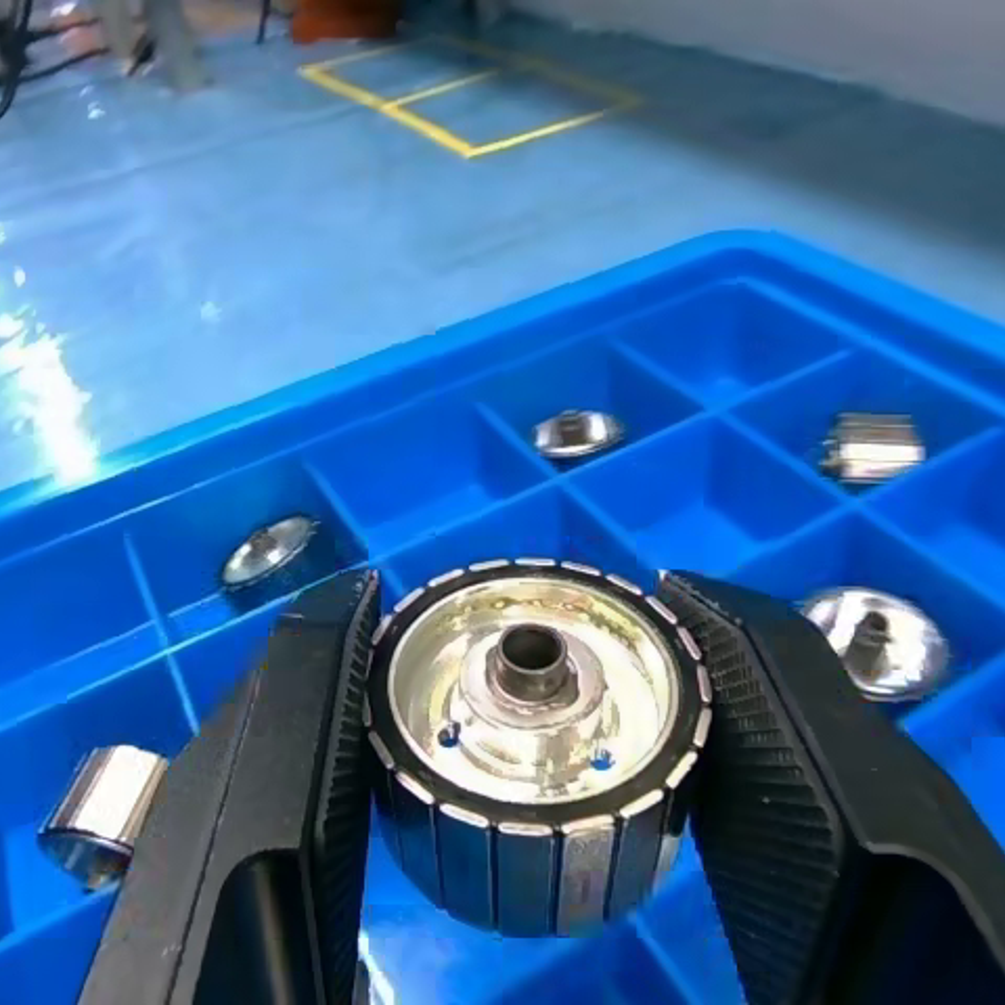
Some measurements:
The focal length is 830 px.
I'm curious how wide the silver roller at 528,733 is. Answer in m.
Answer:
Close to 0.030 meters.
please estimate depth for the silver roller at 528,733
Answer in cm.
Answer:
Somewhere near 7.7 centimeters.
